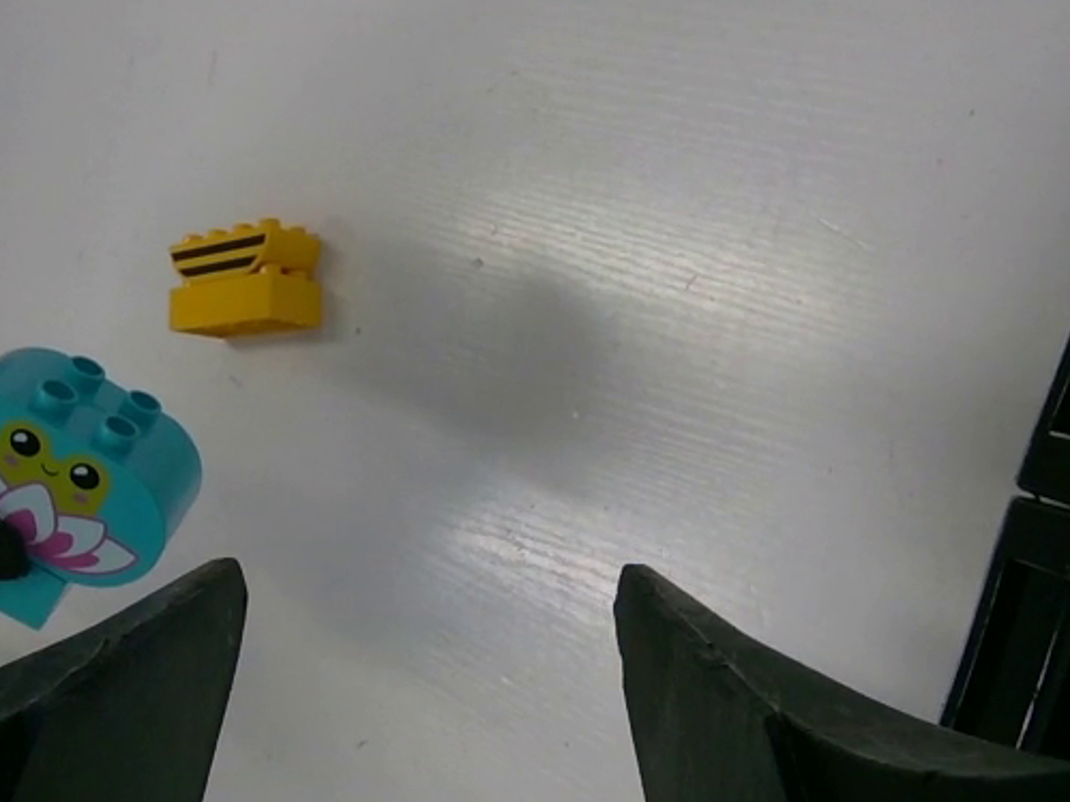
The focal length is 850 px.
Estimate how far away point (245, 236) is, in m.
0.35
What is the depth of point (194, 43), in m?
0.41
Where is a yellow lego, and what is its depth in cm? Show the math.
Pixel: (247, 275)
Edge pixels: (183, 281), (312, 275)
Apparent span = √((312 − 183)² + (281 − 275)²) = 129 px
True span ≈ 5.8 cm
Distance = focal length × true span / apparent span = 850 × 5.8 / 129 = 38.2 cm
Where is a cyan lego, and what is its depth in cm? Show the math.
Pixel: (80, 459)
Edge pixels: (0, 357), (111, 584)
Apparent span = √((111 − 0)² + (584 − 357)²) = 253 px
True span ≈ 6.2 cm
Distance = focal length × true span / apparent span = 850 × 6.2 / 253 = 20.8 cm
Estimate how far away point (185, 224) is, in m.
0.42
